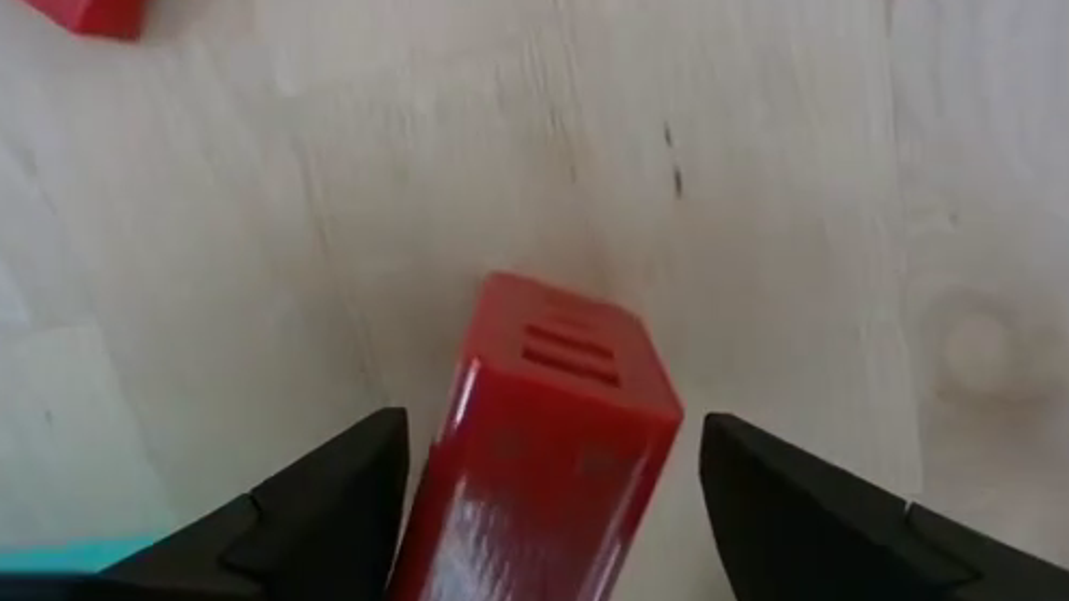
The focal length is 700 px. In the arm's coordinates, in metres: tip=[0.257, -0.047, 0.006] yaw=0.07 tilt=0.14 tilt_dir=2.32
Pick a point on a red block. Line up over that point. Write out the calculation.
Red block: pixel (563, 416)
Where the gripper would land: (551, 440)
Offset right in the picture ≈ 0.001 m
Offset up in the picture ≈ 0.015 m
Picture right, in the arm's axes = (cos(yaw), sin(yaw)) = (cos(0.07), sin(0.07)) = (0.998, 0.070)
Picture up, in the arm's axes = (-sin(yaw), cos(yaw)) = (-0.070, 0.998)
Move = offset right × picture right + offset up × picture up = 0.001 × (0.998, 0.070) + 0.015 × (-0.070, 0.998) = (0.000, 0.015) m
New position = tip + move = (0.257, -0.047) + (0.000, 0.015) = (0.257, -0.032) m
Distance to move = √(0.000² + 0.015²) = 0.015 m
Already lined up (within 0.02 m)? 0.015 < 0.02, so yes
